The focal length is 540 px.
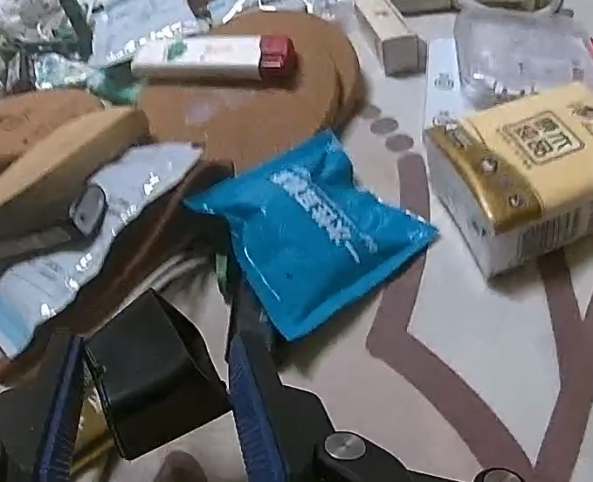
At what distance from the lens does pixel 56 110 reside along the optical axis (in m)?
0.273

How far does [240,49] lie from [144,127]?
57 millimetres

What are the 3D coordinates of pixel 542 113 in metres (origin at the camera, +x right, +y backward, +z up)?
(0.090, -0.175, 0.042)

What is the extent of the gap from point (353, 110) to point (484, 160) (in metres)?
0.087

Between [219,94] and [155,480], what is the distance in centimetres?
16.5

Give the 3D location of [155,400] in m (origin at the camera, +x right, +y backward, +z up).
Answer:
(-0.027, -0.103, -0.032)

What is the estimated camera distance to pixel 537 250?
16.1cm

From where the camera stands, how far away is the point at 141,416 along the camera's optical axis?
0.104 m

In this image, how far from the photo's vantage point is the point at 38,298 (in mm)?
168

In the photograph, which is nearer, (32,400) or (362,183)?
(32,400)

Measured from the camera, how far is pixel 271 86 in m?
0.230

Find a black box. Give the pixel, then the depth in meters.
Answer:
(155, 375), 0.103 meters

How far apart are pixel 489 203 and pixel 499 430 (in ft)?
0.213

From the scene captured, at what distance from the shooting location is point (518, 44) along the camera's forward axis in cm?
22.6

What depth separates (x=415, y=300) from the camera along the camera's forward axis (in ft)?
0.550

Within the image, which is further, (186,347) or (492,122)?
(492,122)

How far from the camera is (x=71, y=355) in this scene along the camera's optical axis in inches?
3.92

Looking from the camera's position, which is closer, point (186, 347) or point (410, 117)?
point (186, 347)
